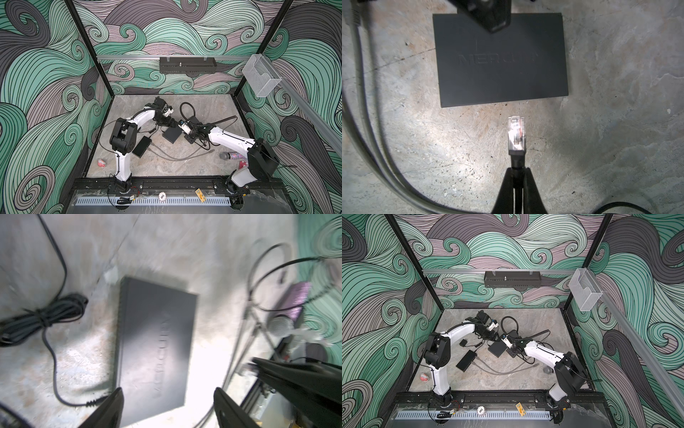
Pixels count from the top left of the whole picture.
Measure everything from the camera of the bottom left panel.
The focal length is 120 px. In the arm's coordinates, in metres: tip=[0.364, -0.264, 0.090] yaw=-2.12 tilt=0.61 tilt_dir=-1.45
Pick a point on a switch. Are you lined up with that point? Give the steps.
Switch: at (155, 343)
Where the gripper would land, going straight down: (145, 365)
Error right in the image ≈ 0.014 m
Error up in the image ≈ 0.024 m
Image right, in the arm's axes = (cos(yaw), sin(yaw)) = (cos(-2.12), sin(-2.12)) = (-0.522, -0.853)
Image up, in the arm's axes = (-sin(yaw), cos(yaw)) = (0.853, -0.522)
Move = error right · image right + error up · image up = 0.014 · (-0.522, -0.853) + 0.024 · (0.853, -0.522) = (0.013, -0.024) m
New position = tip + move = (0.364, -0.264) + (0.013, -0.024) = (0.377, -0.288) m
Length of the move = √(0.013² + (-0.024)²) = 0.027 m
Lined up (within 0.02 m)? 0.027 ≥ 0.02, so no
